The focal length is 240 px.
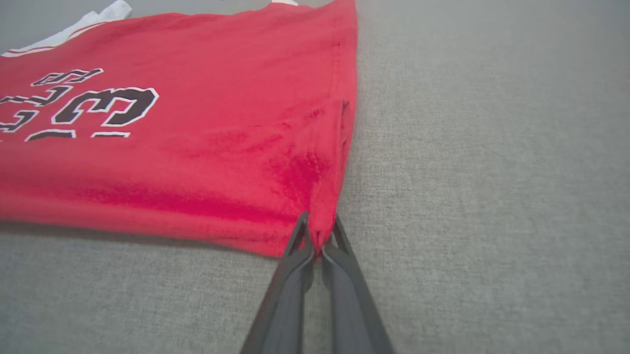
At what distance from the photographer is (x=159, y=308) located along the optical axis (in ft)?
0.351

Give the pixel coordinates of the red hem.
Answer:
(319,197)

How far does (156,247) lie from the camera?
0.120 m

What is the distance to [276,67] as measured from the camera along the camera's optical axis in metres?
0.176

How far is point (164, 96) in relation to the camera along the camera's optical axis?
0.562 feet

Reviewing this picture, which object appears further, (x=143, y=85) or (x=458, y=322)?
(x=143, y=85)

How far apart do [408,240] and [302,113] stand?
3.58 inches

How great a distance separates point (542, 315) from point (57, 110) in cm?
30.9

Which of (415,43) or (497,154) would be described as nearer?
(497,154)

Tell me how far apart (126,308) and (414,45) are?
0.258 m

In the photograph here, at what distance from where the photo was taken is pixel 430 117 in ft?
0.473

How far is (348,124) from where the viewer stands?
0.448ft

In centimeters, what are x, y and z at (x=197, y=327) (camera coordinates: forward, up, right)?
(10.2, -5.6, -5.0)

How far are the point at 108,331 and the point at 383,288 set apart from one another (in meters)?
0.122

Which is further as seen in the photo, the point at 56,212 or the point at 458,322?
the point at 56,212

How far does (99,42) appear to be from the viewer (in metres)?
0.222

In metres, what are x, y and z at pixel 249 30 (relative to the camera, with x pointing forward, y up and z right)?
(0.206, 0.144, -0.056)

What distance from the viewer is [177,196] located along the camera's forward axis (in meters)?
0.120
